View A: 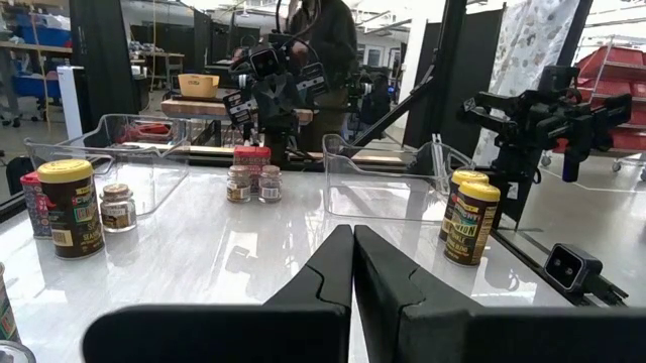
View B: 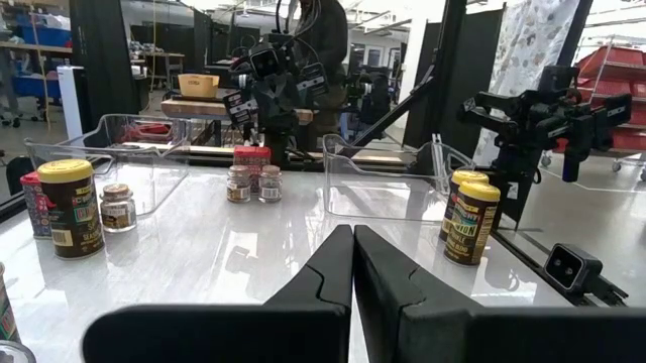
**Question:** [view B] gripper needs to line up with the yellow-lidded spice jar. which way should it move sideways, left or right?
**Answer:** Left.

